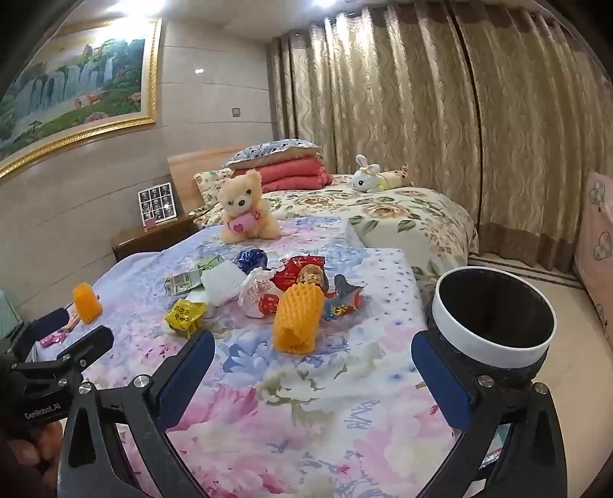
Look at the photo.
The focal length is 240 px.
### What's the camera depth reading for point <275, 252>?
57.1 cm

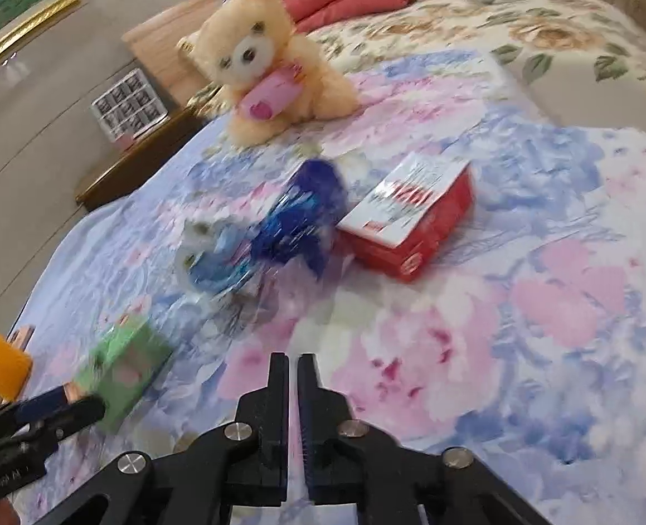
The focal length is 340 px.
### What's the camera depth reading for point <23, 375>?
27.9 cm

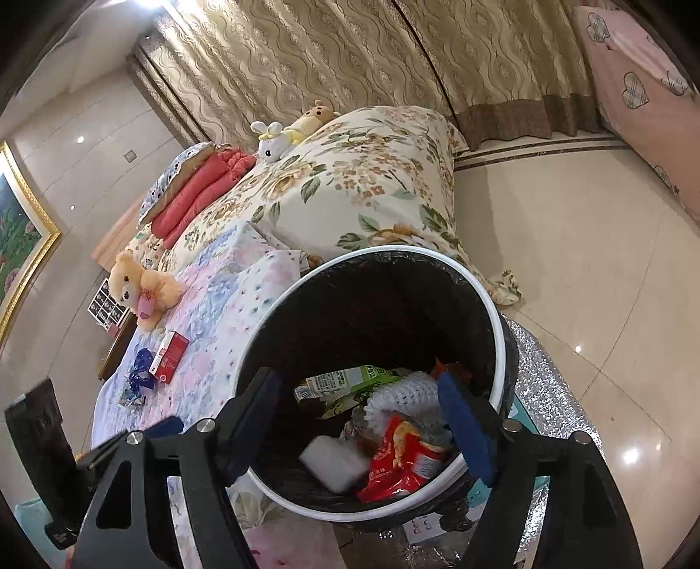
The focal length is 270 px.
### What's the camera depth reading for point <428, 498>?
9.8 cm

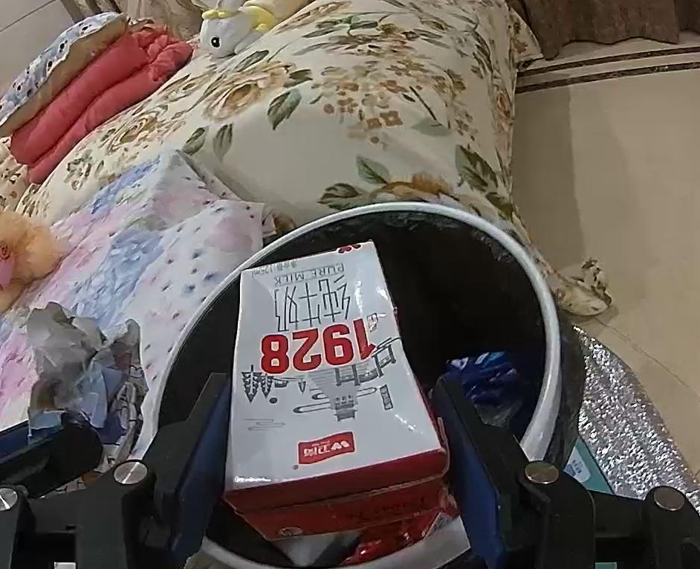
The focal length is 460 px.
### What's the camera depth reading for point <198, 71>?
95.2 cm

